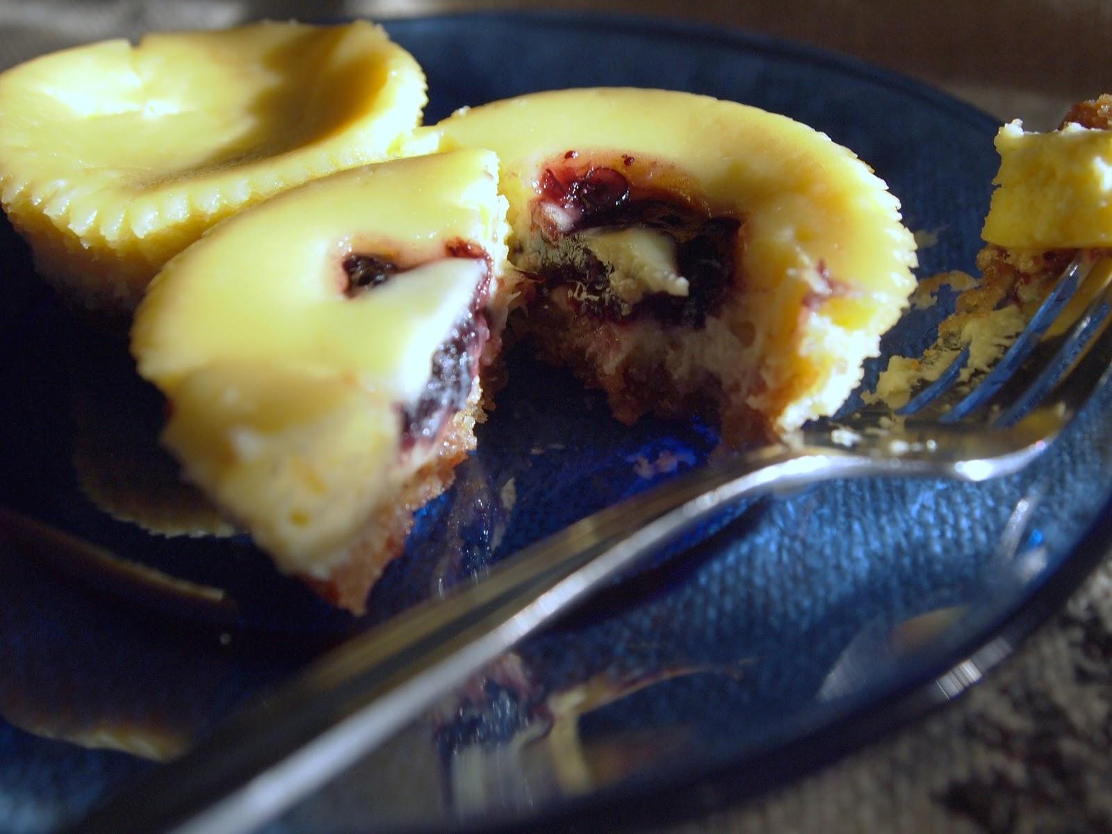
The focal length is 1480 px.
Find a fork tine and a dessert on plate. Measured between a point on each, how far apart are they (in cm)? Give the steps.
Fork tine: at (1006, 361), depth ≈ 17.4 cm
Dessert on plate: at (695, 253), depth ≈ 18.6 cm
Gap across the image ≈ 3.8 cm
Depth gap = 18.6 − 17.4 = 1.2 cm
Straight-line distance = √(gap across the image² + depth gap²) = √(3.8² + 1.2²) = 4.0 cm
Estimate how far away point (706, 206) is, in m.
0.188
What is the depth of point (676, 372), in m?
0.194
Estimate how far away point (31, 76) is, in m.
0.216
